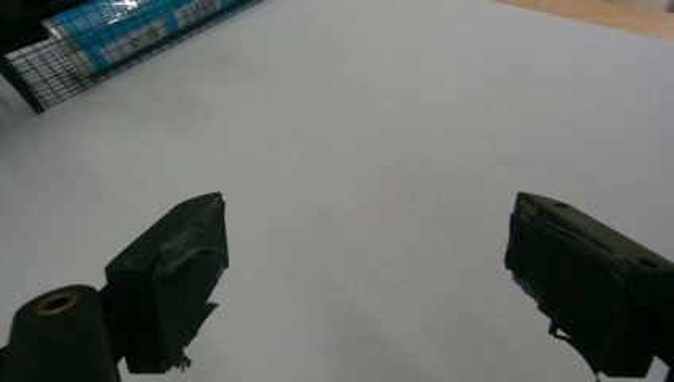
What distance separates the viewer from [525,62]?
0.302m

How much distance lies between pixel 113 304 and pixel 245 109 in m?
0.265

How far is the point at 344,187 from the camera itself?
0.787 ft

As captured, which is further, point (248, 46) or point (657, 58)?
point (248, 46)

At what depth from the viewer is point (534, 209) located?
0.275ft

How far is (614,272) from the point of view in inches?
2.46

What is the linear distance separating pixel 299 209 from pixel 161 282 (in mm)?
169

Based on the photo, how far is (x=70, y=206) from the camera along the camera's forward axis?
10.27 inches

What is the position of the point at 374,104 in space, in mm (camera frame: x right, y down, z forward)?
(32, -73, 292)

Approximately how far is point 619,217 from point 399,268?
0.430 ft

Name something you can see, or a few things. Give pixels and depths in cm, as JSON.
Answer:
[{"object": "tube", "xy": [112, 31], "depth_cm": 37.3}, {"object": "basket", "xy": [30, 88], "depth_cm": 35.3}]

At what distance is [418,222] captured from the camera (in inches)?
8.49

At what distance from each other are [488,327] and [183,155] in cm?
24.8

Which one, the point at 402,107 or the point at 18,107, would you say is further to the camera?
the point at 18,107

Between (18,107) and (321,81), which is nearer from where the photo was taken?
(321,81)

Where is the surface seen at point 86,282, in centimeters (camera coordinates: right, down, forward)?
(-15.8, 5.8, 21.7)

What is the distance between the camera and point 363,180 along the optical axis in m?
0.242

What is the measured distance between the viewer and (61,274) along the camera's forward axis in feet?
0.735
